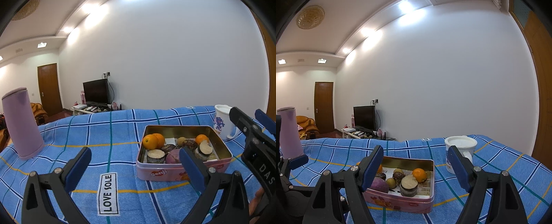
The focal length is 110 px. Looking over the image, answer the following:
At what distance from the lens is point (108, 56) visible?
159.5cm

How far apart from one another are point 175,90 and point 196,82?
0.287 meters

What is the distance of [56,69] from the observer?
305.4cm

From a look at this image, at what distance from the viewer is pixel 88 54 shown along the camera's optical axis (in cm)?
185.7

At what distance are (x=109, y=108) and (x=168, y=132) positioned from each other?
4.838ft

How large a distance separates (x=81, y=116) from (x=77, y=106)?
6.707ft

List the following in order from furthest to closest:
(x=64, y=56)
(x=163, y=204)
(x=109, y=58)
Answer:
1. (x=64, y=56)
2. (x=109, y=58)
3. (x=163, y=204)

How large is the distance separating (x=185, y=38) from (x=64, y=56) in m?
3.691

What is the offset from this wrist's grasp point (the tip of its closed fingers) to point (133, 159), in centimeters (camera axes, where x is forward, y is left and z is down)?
(10.7, 0.4, 6.5)

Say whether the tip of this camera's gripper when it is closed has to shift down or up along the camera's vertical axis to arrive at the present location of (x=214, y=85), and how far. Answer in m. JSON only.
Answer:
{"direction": "up", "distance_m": 0.393}

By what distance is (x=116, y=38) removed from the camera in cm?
137.8

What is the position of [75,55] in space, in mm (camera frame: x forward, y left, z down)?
(2182, 1637, -1704)

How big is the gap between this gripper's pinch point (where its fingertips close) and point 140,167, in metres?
0.064

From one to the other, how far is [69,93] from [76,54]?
136.3 cm

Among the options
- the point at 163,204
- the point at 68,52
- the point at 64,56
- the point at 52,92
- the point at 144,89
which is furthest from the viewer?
the point at 52,92

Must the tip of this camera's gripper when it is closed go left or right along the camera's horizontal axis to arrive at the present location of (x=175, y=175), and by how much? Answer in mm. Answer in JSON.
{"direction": "right", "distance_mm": 74}

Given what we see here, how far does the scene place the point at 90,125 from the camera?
1.090ft

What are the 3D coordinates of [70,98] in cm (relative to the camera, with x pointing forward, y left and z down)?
(299.6, 215.3, -66.2)

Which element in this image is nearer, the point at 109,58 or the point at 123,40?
the point at 123,40

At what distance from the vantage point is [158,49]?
1119 millimetres

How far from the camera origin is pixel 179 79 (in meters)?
1.127

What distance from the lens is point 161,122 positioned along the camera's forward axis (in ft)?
1.113

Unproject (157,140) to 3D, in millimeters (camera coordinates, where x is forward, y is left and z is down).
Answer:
(220, -48, 49)

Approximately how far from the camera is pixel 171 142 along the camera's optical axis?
0.284 meters

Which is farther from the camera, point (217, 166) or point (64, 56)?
point (64, 56)

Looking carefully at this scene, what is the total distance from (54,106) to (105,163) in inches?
176.74

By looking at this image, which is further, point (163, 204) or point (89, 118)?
point (89, 118)
